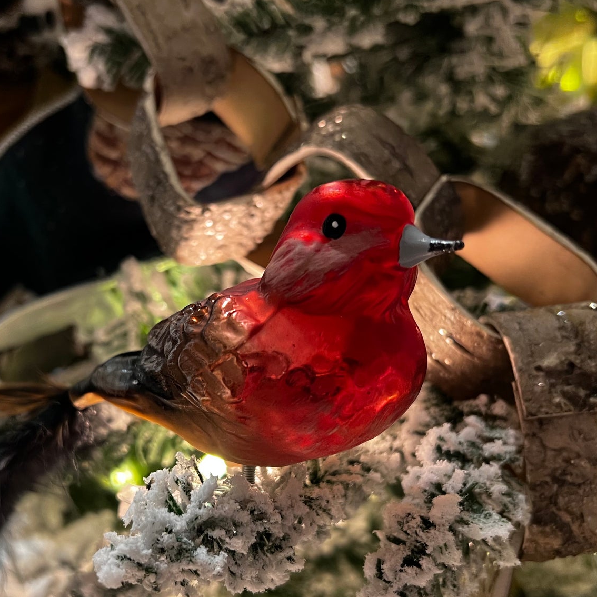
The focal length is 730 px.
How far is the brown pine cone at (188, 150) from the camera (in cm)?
36.3
